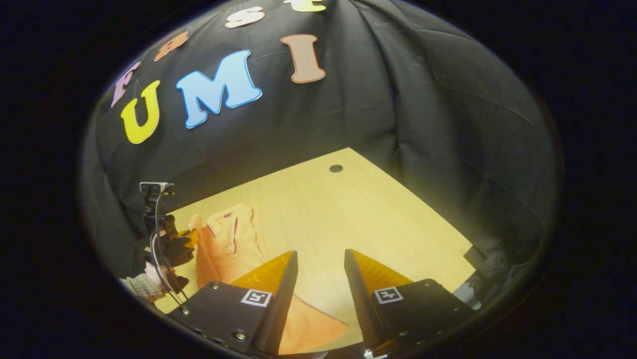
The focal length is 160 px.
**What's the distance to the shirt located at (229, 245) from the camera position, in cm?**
36.6 cm or so.

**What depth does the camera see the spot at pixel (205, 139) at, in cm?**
52.6 cm, roughly.

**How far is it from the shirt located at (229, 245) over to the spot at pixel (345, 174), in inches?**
About 18.8 in apart.

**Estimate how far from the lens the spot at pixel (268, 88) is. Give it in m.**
I'd estimate 0.508 m.

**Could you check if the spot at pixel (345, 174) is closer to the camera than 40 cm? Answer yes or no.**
No

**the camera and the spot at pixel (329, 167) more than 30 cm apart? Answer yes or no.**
Yes

